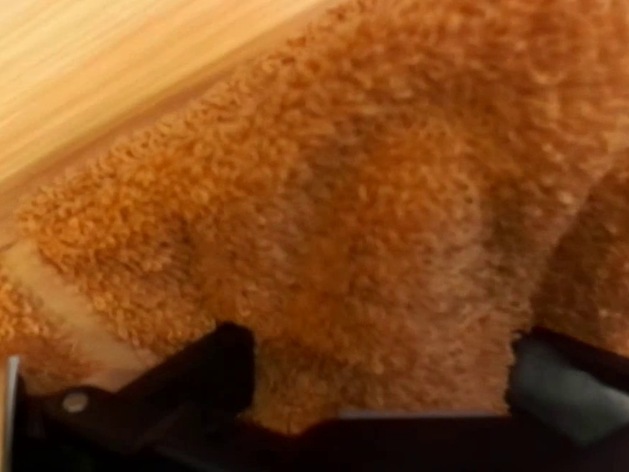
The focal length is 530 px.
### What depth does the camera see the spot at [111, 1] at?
115mm

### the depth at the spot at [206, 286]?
123mm

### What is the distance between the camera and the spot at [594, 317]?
125mm

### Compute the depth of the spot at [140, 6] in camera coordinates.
115mm

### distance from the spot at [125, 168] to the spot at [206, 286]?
33mm

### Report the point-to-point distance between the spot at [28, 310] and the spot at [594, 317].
127mm

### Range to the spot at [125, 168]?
115mm

